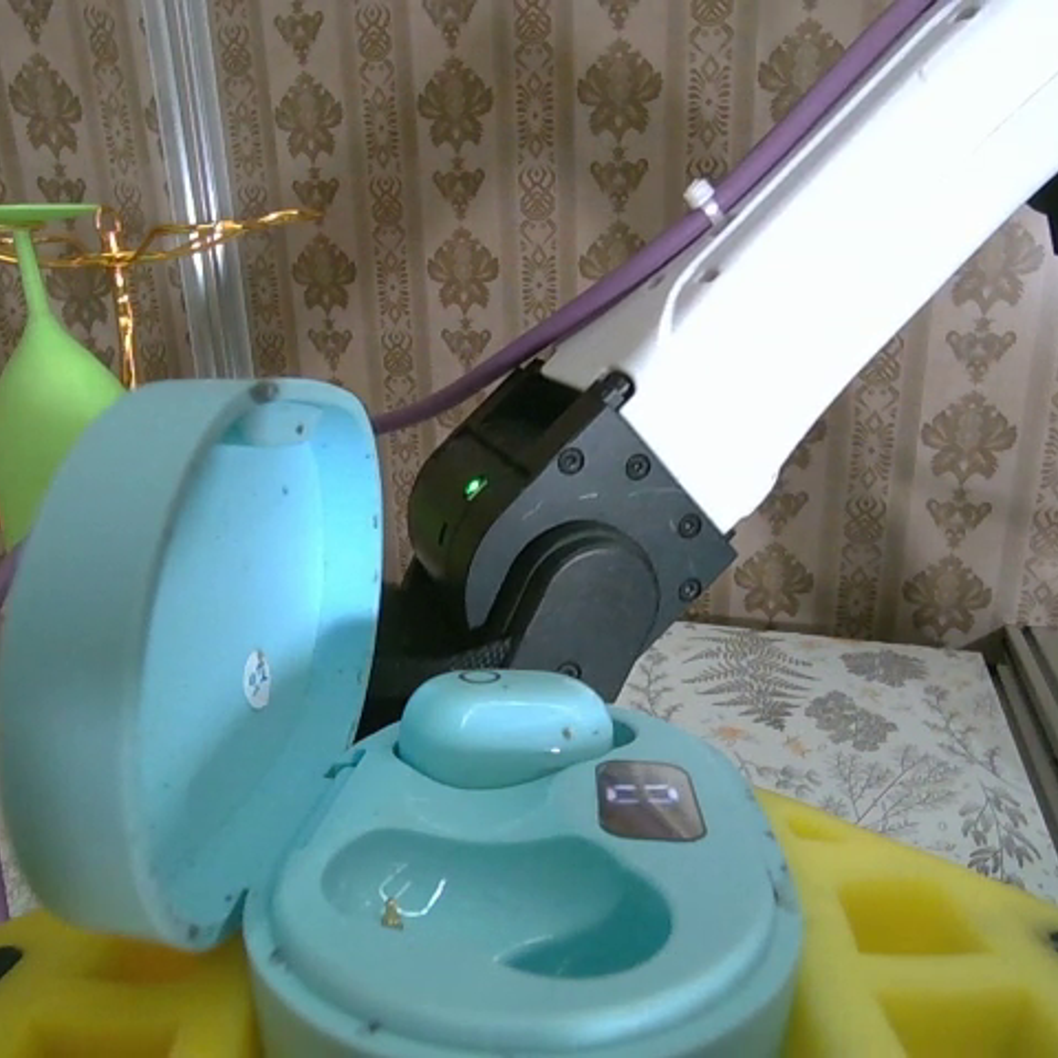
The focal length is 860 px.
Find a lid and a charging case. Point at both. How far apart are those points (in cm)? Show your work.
Lid: at (186, 664), depth ≈ 6.2 cm
Charging case: at (530, 902), depth ≈ 6.4 cm
Difference in the image plane ≈ 3.1 cm
Depth difference = 6.4 − 6.2 = 0.2 cm
Distance = √(difference in the image plane² + depth difference²) = √(3.1² + 0.2²) = 3.1 cm
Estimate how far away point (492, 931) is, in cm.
6.3
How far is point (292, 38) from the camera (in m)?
0.75
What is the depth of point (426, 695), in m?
0.08
